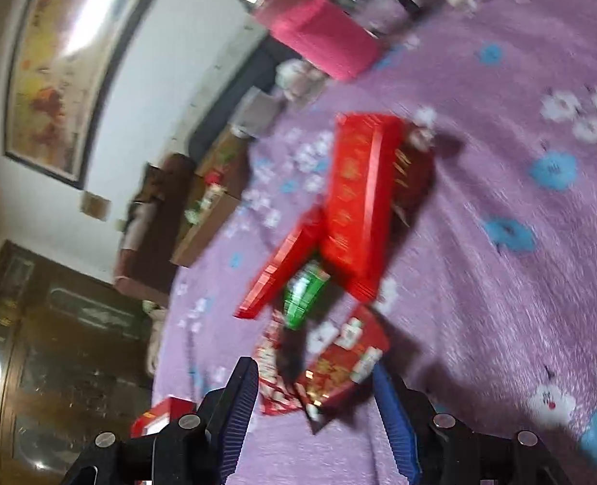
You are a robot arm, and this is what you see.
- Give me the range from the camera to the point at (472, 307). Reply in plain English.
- Measured from the camera, the point at (472, 307) is 4.4 inches away.
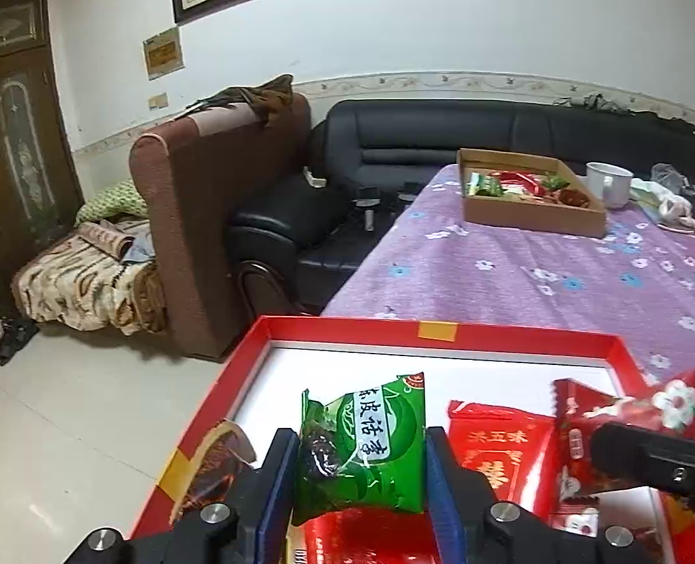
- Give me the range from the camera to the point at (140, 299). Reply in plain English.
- Measured from the camera, the point at (140, 299) is 52.9 inches away.
